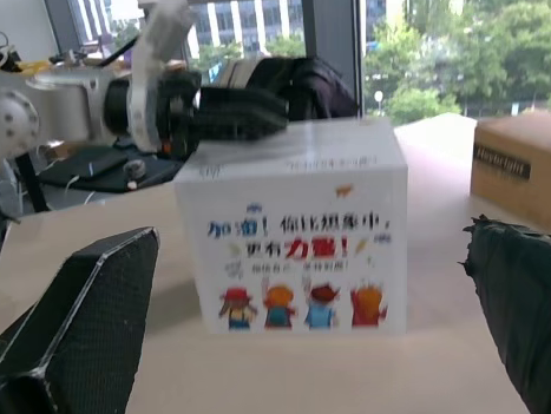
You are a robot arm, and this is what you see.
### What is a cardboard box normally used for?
Storing or shipping things

### Report the depth value at the surface at (338, 276). (in cm)
34.2 centimeters.

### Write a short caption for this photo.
A robot arm reaches over a white box with cartoon children and Chinese text, on a table by a window.

### What's the camera's distance to the surface at (300, 90)? (in cm)
94.4 centimeters.

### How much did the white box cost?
I can't tell the white box's price from the photo.

### How far does the surface at (392, 274) lie from the point of view of this shot? (in cm)
33.7 centimeters.

### what is distance of the box at pixel (292, 231) to the camera
(in cm)
33.4 centimeters.

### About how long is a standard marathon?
About 42 kilometres

